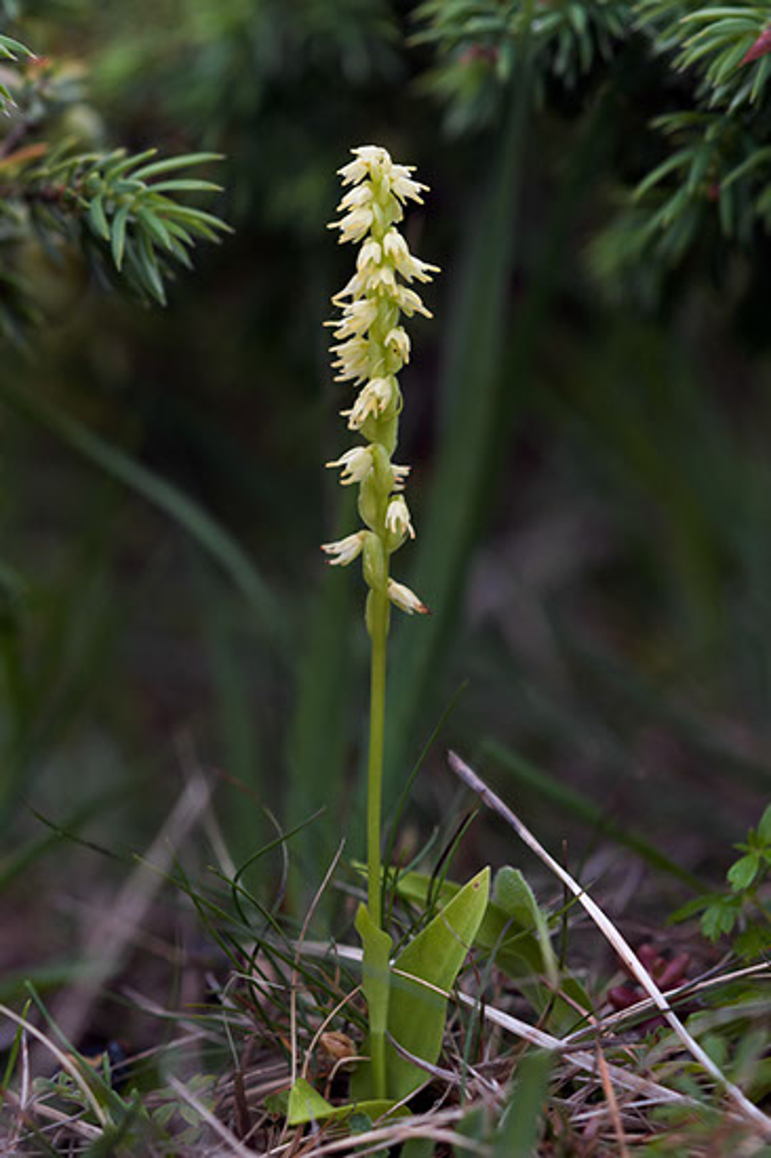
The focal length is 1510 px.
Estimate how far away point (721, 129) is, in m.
0.256
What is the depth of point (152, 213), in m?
0.252
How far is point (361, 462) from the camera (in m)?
0.217
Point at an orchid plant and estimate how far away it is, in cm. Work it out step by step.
Position in the image: (380, 533)
Edges: (371, 146), (397, 1097)
Apparent span = sqrt((397 - 371)^2 + (1097 - 146)^2) = 951 px
True span: about 13.7 cm
Distance from the camera = focal length * true span / apparent span = 1510 * 13.7 / 951 = 21.8 cm
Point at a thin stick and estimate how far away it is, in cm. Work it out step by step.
Position in the image: (536, 1034)
Edges: (308, 942), (742, 1119)
Apparent span = sqrt((742 - 308)^2 + (1119 - 942)^2) = 469 px
True span: about 7.0 cm
Distance from the camera = focal length * true span / apparent span = 1510 * 7.0 / 469 = 22.5 cm
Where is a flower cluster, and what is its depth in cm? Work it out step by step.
Position in the image: (378, 361)
Edges: (373, 146), (373, 592)
Apparent span = 592 - 146 = 446 px
True span: about 6.3 cm
Distance from the camera = focal length * true span / apparent span = 1510 * 6.3 / 446 = 21.3 cm
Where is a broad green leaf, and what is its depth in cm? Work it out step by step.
Position in the image: (430, 984)
Edges: (390, 1095), (483, 870)
Apparent span = sqrt((483 - 390)^2 + (1095 - 870)^2) = 243 px
True span: about 3.6 cm
Distance from the camera = focal length * true span / apparent span = 1510 * 3.6 / 243 = 22.4 cm
